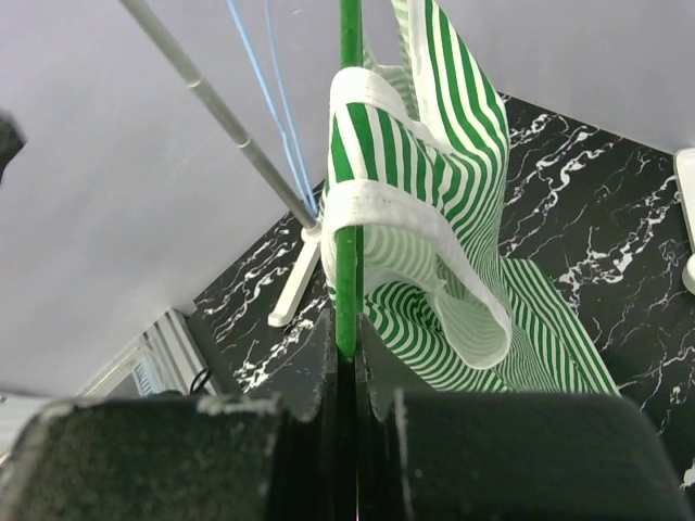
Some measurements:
> Find the real distance, not the image one, between the surface at (520,194) and the surface at (198,332). Report lengths in m. Round it. Leave out the unit.
0.62
> Which has the lower depth value, the surface at (520,194) or the surface at (198,332)?
surface at (520,194)
> What distance separates the surface at (29,188) from the camera, in m? Round it. Leave out the unit.
0.61
> Looking at this photo, is the surface at (632,100) or the surface at (141,207) farther from where the picture was taken?
surface at (141,207)
> what depth is the surface at (620,30) at
Report lengths in m. Round it. Leave out the unit.
0.53
> Looking at this photo, what's the depth of the surface at (88,72), in m? Round it. Leave out the unit.
0.57
> How far is the surface at (88,72) from the surface at (141,207), in m? Round it. Leave out the unit.
0.22
> How far apart, point to point, are the surface at (620,30) and the surface at (632,100), in m? Round it. Leave out the unit.
0.10
